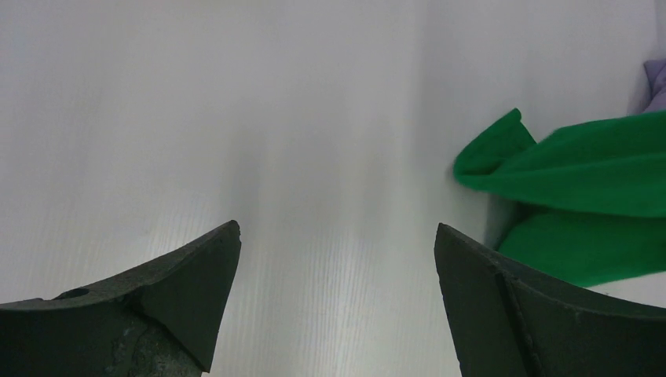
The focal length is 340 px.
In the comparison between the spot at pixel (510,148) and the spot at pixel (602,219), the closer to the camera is the spot at pixel (602,219).
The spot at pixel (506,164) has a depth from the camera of 36.9 centimetres.
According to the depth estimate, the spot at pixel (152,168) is 29.2 centimetres from the camera.
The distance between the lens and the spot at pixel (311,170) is 33.4 centimetres.
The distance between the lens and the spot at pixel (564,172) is 29.2 centimetres.
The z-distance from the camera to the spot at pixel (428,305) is 35.2 centimetres.
